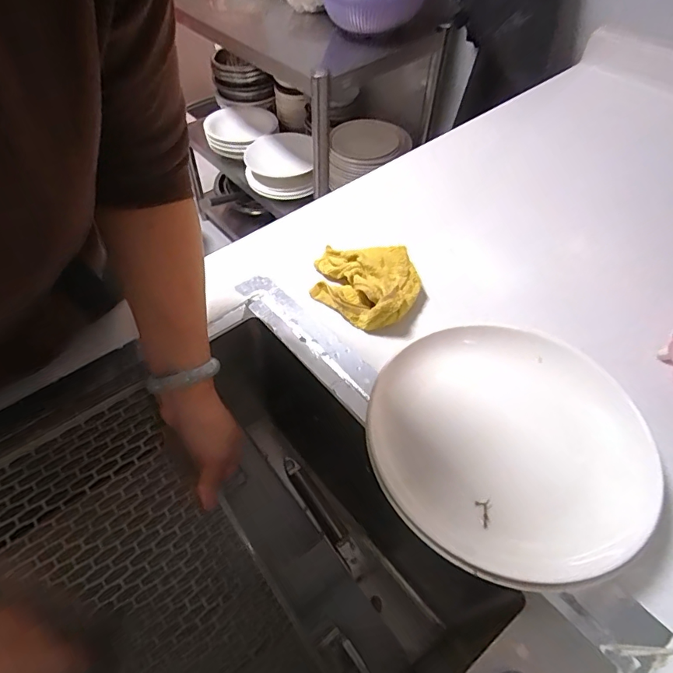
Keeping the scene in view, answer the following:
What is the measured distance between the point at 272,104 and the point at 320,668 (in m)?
1.600

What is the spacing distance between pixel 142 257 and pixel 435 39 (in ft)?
3.624

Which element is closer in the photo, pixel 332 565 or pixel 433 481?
pixel 433 481

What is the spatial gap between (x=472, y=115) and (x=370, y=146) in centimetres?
36.0

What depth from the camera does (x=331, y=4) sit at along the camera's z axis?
1.033m

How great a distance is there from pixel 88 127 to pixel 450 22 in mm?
1092

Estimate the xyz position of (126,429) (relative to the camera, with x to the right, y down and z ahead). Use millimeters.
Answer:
(-206, 92, 439)

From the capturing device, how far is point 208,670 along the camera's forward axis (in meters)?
0.402

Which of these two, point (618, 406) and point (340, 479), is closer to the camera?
point (618, 406)

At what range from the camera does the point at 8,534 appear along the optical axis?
0.385 meters

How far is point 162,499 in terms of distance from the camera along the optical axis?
0.425m

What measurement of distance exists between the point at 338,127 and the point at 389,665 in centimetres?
133.5

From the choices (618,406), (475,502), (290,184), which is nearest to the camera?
(475,502)

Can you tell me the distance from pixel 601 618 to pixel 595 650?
0.021 meters

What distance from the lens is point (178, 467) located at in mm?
443

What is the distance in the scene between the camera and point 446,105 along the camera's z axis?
1.201 meters

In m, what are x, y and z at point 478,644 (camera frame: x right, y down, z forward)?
(0.145, 0.321, 0.494)

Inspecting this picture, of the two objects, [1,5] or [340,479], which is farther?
[340,479]

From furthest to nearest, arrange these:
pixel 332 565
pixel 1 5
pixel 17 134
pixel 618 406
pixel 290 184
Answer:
pixel 290 184 → pixel 332 565 → pixel 618 406 → pixel 17 134 → pixel 1 5

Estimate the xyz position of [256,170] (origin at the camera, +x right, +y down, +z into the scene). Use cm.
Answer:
(-24.6, -49.8, 138.9)

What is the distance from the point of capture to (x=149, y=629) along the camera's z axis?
0.393 metres

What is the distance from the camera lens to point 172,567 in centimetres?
40.9

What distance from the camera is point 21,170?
0.727 feet
